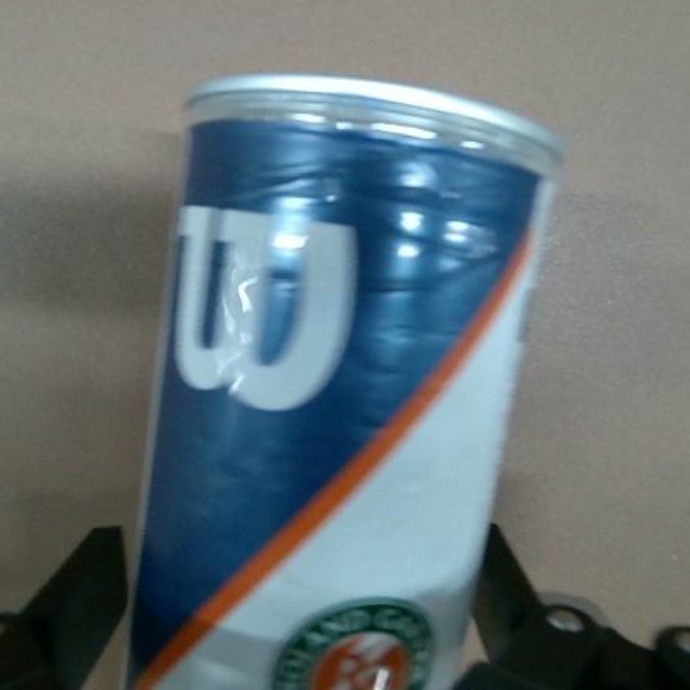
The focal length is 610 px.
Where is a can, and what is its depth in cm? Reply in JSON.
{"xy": [334, 411], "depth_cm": 9.1}
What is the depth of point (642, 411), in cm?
16.9
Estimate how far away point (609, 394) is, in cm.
16.8
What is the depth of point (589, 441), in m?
0.170
